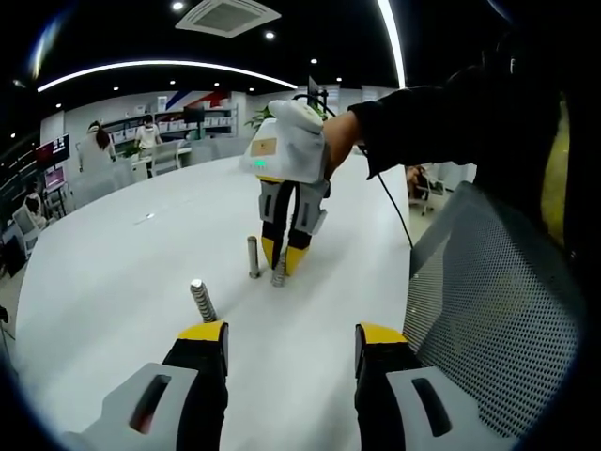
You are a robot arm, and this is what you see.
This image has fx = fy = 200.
When point [234, 324] and point [373, 277] are compared by camera distance, the farther is point [373, 277].
Looking at point [255, 285] and point [171, 358], the one further back is point [255, 285].
The segment joining point [255, 285] and point [356, 163] has a length of 1233 mm.
From the viewpoint of this photo, point [166, 322] is 176 mm away.
The segment joining point [234, 324] and point [166, 322] has a length of 83 mm.
